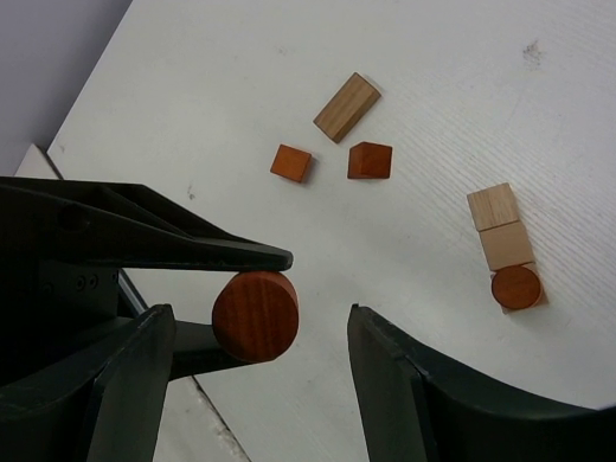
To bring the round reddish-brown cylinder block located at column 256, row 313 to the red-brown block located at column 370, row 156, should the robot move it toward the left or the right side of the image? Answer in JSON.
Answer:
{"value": "right"}
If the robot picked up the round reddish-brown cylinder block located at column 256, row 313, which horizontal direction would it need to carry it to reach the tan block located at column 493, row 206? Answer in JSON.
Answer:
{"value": "right"}
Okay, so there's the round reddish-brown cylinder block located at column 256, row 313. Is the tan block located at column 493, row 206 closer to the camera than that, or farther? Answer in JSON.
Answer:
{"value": "farther"}
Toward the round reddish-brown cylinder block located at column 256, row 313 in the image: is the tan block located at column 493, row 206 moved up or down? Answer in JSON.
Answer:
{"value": "down"}
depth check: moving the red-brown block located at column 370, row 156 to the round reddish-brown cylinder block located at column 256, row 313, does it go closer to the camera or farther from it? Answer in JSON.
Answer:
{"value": "closer"}
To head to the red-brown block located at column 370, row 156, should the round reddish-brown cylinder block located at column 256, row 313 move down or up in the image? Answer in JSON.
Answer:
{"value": "up"}
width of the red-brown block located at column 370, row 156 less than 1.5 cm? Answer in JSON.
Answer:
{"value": false}
